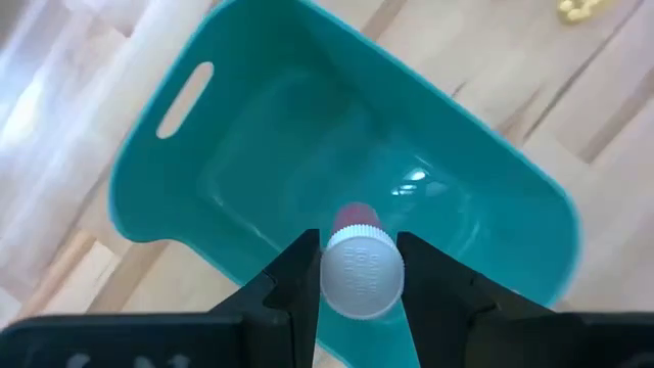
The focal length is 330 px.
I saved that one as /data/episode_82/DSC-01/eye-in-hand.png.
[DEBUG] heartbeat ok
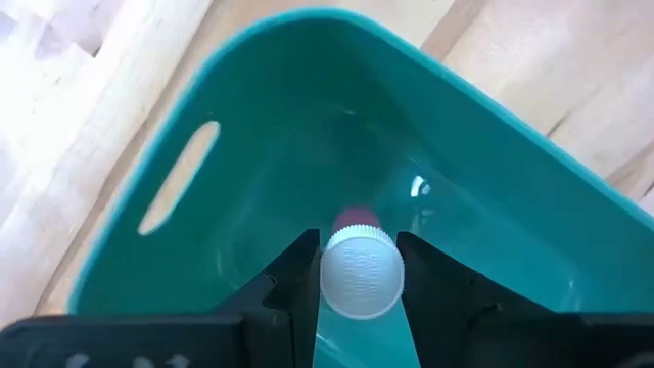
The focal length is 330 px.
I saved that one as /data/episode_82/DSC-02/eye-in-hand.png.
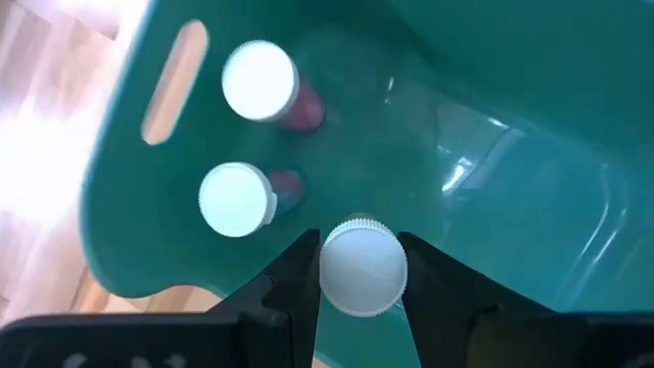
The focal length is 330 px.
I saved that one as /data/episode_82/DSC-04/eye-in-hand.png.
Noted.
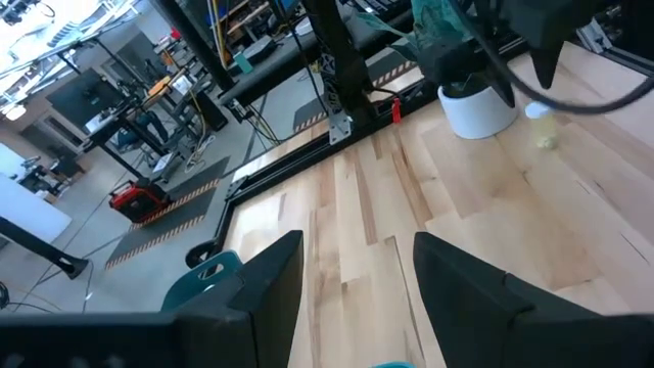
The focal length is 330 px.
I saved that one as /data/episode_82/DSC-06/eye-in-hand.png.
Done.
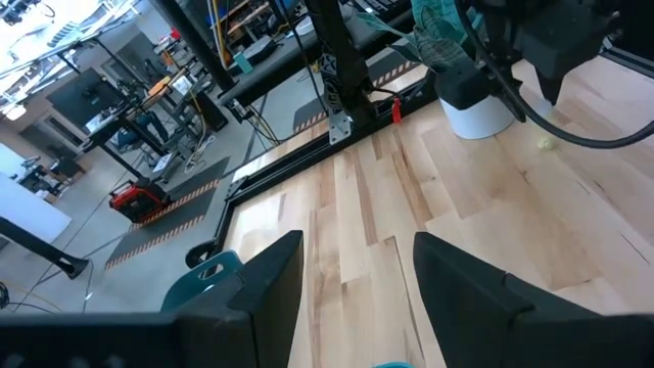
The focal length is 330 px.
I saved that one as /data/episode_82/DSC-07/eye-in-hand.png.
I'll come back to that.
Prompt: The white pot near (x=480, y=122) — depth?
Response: around 47 centimetres

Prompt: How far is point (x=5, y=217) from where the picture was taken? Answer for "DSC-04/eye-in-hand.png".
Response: around 22 centimetres

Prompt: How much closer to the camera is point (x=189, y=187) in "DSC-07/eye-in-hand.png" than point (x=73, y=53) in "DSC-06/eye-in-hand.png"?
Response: 68 centimetres

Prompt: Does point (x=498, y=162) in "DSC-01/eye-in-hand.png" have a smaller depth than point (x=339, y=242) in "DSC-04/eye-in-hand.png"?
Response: no

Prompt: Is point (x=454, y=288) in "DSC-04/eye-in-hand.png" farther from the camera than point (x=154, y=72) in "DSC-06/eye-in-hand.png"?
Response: no

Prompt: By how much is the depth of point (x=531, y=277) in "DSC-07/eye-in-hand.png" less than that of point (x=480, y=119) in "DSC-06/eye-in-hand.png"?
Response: 15 centimetres

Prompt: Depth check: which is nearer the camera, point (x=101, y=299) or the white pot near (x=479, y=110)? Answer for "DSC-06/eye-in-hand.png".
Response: the white pot near (x=479, y=110)

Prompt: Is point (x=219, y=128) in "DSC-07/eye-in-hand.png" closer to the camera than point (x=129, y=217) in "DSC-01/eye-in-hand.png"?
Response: no

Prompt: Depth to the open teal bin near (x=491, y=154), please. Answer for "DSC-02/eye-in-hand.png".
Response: around 11 centimetres

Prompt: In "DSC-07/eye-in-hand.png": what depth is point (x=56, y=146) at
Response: around 454 centimetres

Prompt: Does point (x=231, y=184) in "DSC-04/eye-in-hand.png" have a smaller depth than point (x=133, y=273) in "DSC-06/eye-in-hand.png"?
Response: yes

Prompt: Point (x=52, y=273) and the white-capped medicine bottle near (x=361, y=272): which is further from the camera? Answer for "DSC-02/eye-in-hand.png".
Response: point (x=52, y=273)

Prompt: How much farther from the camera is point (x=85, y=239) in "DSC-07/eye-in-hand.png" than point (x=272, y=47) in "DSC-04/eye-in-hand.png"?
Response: 388 centimetres

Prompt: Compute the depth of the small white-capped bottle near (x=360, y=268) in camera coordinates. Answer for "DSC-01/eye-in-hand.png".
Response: around 10 centimetres

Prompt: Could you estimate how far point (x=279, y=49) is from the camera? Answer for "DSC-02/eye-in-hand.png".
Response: around 9 centimetres

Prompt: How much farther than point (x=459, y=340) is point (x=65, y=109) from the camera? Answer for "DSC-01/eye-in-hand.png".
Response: around 18 centimetres

